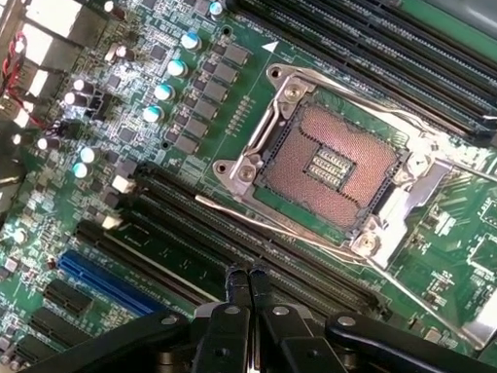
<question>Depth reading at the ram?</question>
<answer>About 201 millimetres</answer>
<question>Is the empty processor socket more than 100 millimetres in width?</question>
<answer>No</answer>
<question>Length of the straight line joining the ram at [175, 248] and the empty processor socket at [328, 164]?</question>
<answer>About 90 millimetres</answer>
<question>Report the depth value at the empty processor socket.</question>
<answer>About 194 millimetres</answer>
